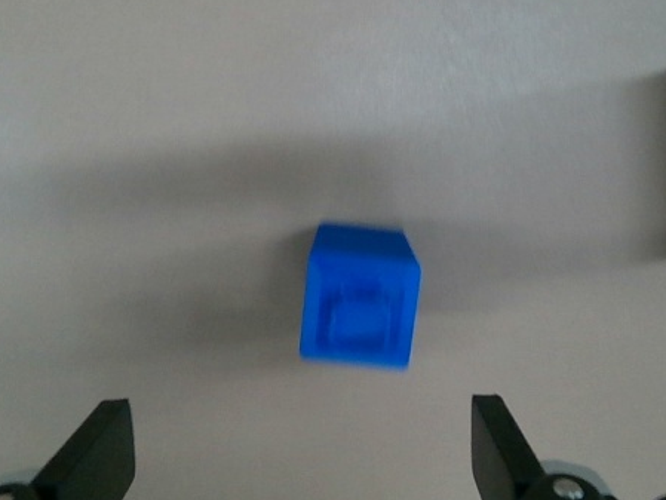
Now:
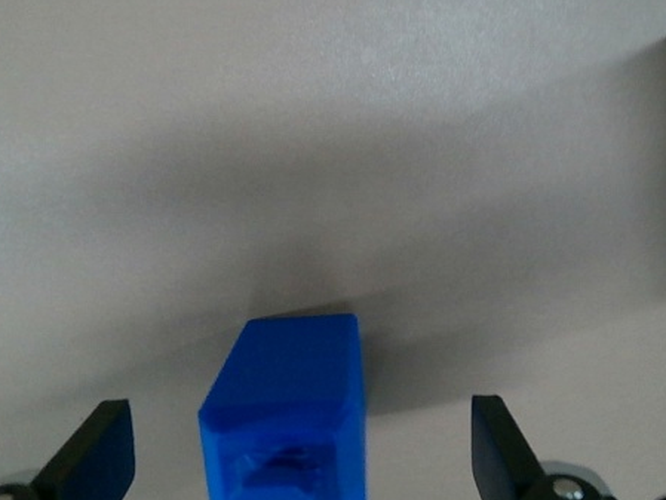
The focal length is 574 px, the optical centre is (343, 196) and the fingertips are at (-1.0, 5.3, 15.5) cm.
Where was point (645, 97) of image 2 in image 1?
[647, 108]
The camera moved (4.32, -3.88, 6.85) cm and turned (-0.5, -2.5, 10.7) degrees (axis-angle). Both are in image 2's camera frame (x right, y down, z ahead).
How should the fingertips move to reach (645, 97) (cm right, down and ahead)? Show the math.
Same point in image 1: (647, 108)
Lens distortion: small
With the camera's turn undone = (647, 108) rotated by (0.5, 2.5, -10.7) degrees = (657, 42)
Shift in y = 42 − 97 = -55 px
Pixels from centre = 42 − 196 = -154 px
Depth = (focal length × move down − pixels from centre × move ahead) / shift = (574 × (-3.88) − (-154) × 6.85) / (-55) = (-2227.12 − (-1054.9)) / (-55) = -1172.22 / (-55) = 21.3 cm
Right of the camera ≈ 11.4 cm
Down from the camera ≈ -3.8 cm
From the fingertips = (right, down, depth) − fingertips = (11.4, -3.8, 21.3) − (-1.0, 5.3, 15.5) = (12.4, -9.1, 5.8) cm
Would closing now pinch that exact spot? no
